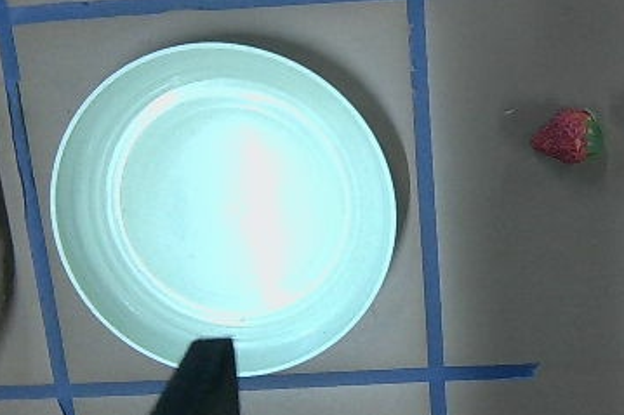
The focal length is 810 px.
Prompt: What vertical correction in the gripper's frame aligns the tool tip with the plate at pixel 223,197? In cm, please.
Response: Go 4.8 cm down.

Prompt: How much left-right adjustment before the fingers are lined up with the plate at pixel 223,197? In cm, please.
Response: Maybe 13.4 cm to the left.

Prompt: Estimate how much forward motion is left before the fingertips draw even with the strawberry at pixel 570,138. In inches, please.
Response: The strawberry at pixel 570,138 is 11.4 in ahead.

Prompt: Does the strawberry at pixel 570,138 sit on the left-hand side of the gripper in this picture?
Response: No

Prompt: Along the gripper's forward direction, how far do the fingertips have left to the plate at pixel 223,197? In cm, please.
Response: Estimated 31.1 cm.

